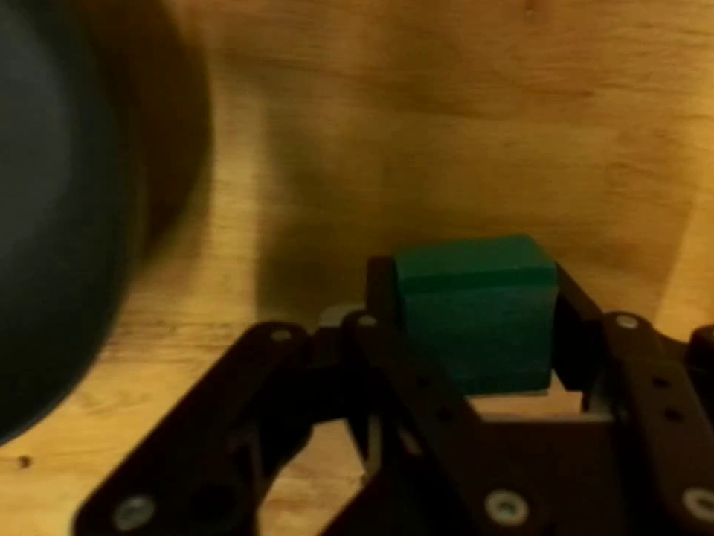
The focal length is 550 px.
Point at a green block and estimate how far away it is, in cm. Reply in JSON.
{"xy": [479, 320], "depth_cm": 14.1}
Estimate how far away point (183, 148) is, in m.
0.174
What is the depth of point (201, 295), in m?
0.193
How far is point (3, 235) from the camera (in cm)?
17.8
